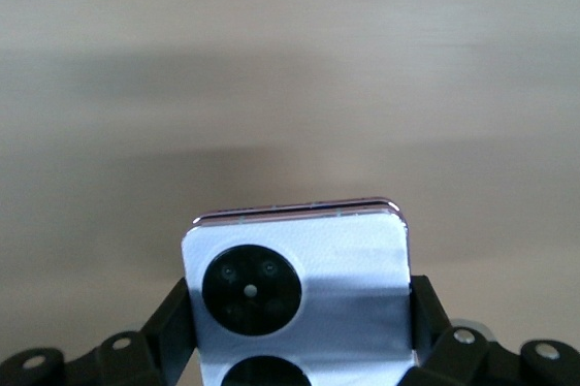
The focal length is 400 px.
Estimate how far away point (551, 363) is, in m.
0.094
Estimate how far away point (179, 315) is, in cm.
12.8
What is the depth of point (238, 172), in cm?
26.9
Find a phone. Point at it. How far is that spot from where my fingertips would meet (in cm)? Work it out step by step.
Where the fingertips would meet: at (305, 286), depth ≈ 16.4 cm
Phone: at (298, 286), depth ≈ 12.5 cm
Ahead = object depth - fingertip depth = 12.5 - 16.4 = -3.9 cm
Right of the fingertips ≈ 0.0 cm
Down from the fingertips ≈ -1.4 cm
Straight-line distance = sqrt(ahead^2 + right^2 + down^2) = sqrt((-3.9)^2 + 0.0^2 + (-1.4)^2) = 4.1 cm
